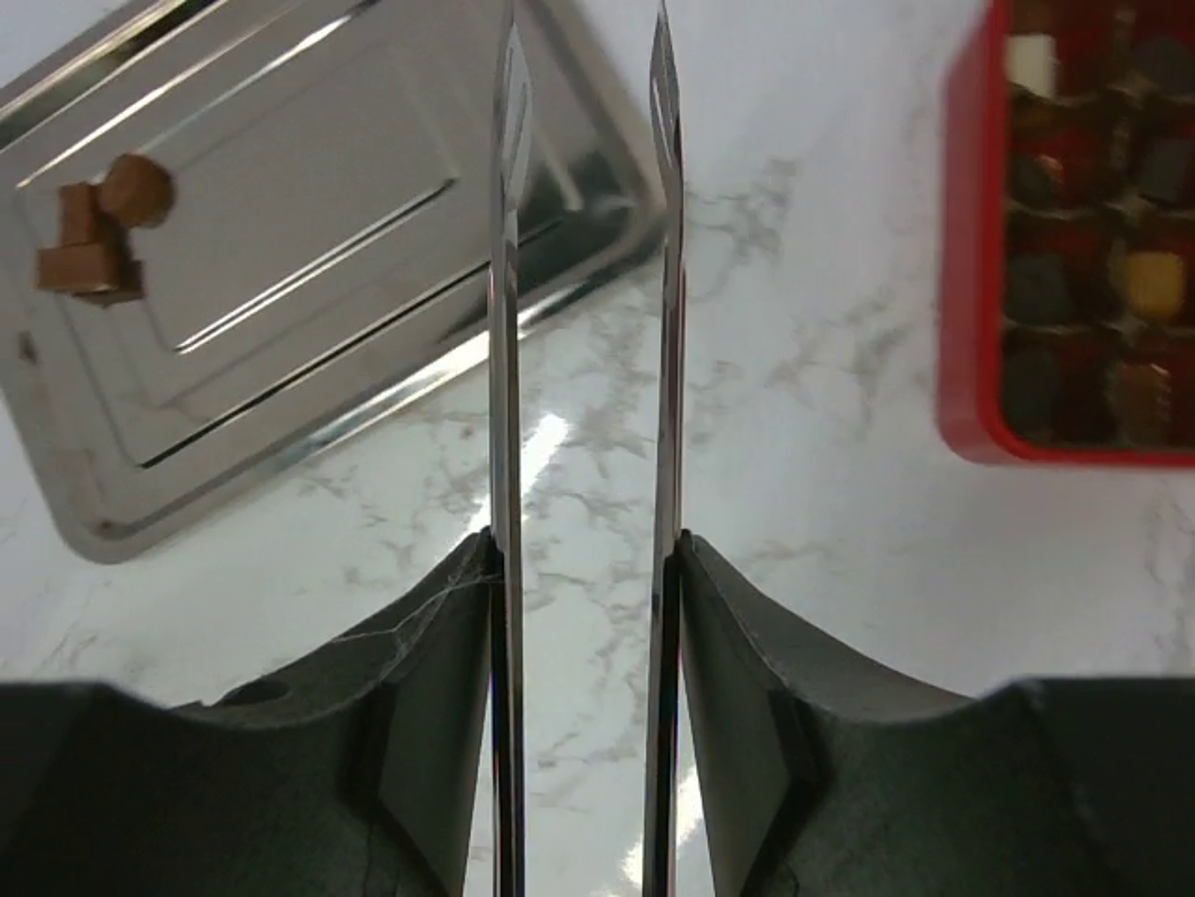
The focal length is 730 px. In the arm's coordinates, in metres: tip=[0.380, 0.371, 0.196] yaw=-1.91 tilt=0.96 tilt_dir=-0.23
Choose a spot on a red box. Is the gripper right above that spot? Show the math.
Red box: pixel (977, 242)
Going straight down, the gripper lands at: (650, 533)
Offset right in the picture ≈ 0.122 m
Offset up in the picture ≈ 0.104 m
Picture right, in the arm's axes = (cos(yaw), sin(yaw)) = (cos(-1.91), sin(-1.91)) = (-0.333, -0.943)
Picture up, in the arm's axes = (-sin(yaw), cos(yaw)) = (0.943, -0.333)
Move = offset right × picture right + offset up × picture up = 0.122 × (-0.333, -0.943) + 0.104 × (0.943, -0.333) = (0.057, -0.150) m
New position = tip + move = (0.380, 0.371) + (0.057, -0.150) = (0.437, 0.221) m
Distance to move = √(0.057² + (-0.150)²) = 0.160 m
Lined up (within 0.02 m)? 0.160 ≥ 0.02, so no
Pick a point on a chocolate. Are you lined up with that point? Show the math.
Chocolate: pixel (139, 187)
Going straight down, the gripper lands at: (650, 533)
Offset right in the picture ≈ -0.255 m
Offset up in the picture ≈ 0.173 m
Picture right, in the arm's axes = (cos(yaw), sin(yaw)) = (cos(-1.91), sin(-1.91)) = (-0.333, -0.943)
Picture up, in the arm's axes = (-sin(yaw), cos(yaw)) = (0.943, -0.333)
Move = offset right × picture right + offset up × picture up = -0.255 × (-0.333, -0.943) + 0.173 × (0.943, -0.333) = (0.248, 0.183) m
New position = tip + move = (0.380, 0.371) + (0.248, 0.183) = (0.628, 0.554) m
Distance to move = √(0.248² + 0.183²) = 0.308 m
Lined up (within 0.02 m)? 0.308 ≥ 0.02, so no
